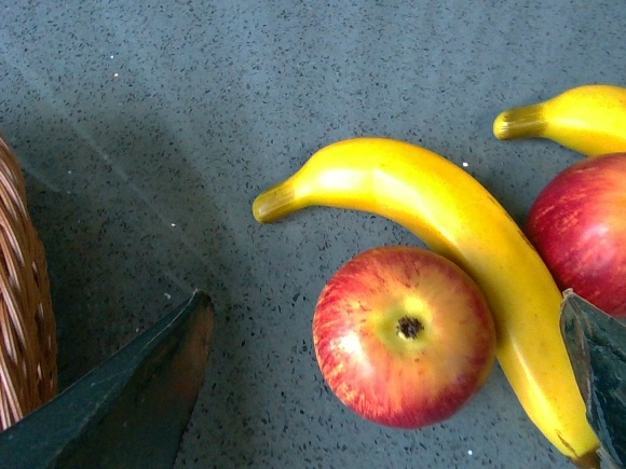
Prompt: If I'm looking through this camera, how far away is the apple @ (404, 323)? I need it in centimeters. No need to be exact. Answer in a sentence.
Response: In this image, the depth of the apple @ (404, 323) is roughly 15 cm.

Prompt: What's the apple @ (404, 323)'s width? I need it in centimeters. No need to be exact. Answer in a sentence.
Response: The breadth of the apple @ (404, 323) is about 7 cm.

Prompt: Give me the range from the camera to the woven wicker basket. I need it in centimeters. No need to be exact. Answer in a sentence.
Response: The distance between the lens and the woven wicker basket is 15 cm.

